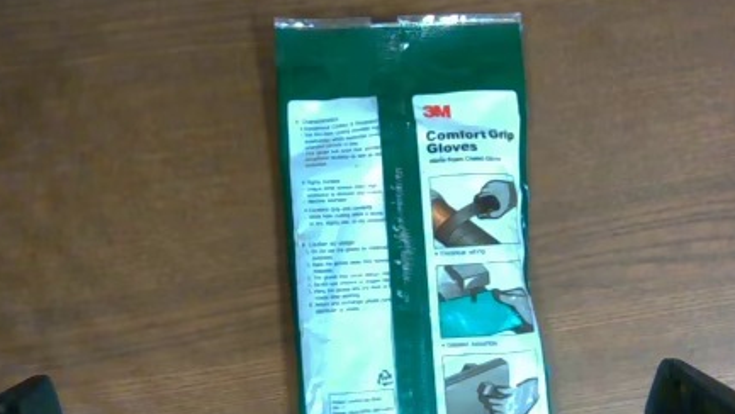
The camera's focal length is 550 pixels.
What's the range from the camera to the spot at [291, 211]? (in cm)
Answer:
Around 30.0 cm.
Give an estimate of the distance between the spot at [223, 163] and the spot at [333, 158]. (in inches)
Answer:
I get 2.5 in.
